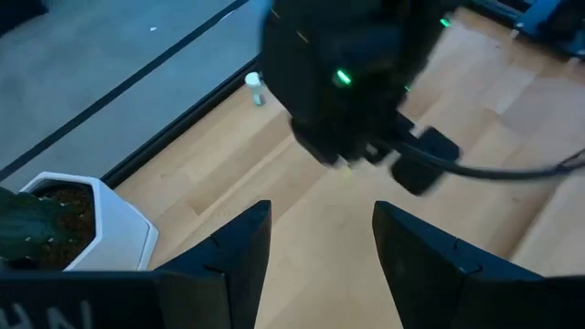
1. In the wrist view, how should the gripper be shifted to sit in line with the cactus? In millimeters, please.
left: 274 mm, down: 105 mm
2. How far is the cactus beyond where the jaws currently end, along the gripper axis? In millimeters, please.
about 155 mm
